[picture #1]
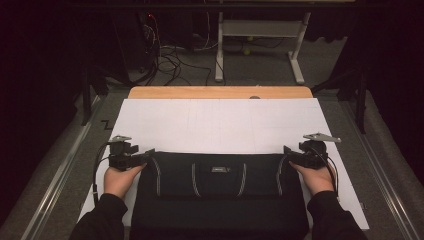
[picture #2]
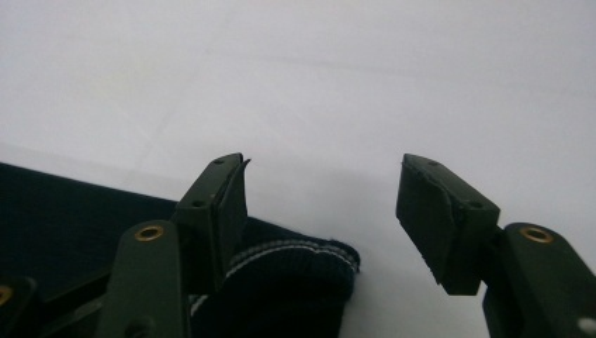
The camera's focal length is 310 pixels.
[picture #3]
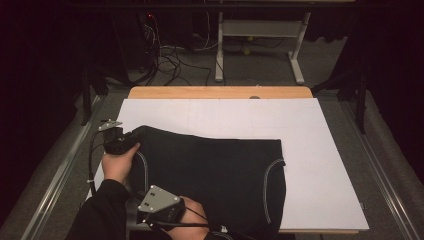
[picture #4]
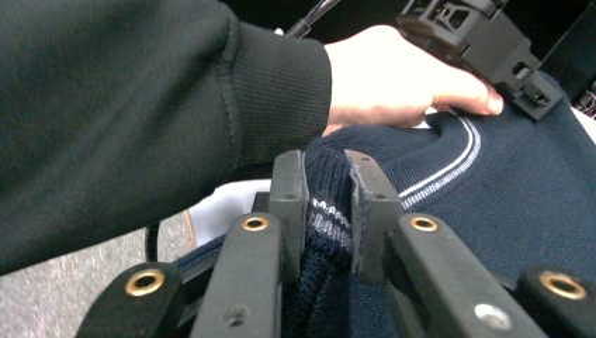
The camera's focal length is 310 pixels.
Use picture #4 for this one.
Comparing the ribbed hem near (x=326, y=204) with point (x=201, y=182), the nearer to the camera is the ribbed hem near (x=326, y=204).
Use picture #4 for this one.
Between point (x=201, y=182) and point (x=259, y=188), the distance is 0.12 meters.
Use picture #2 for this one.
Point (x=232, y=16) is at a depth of 0.24 meters.
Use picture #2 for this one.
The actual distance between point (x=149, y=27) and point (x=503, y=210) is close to 0.27 meters.
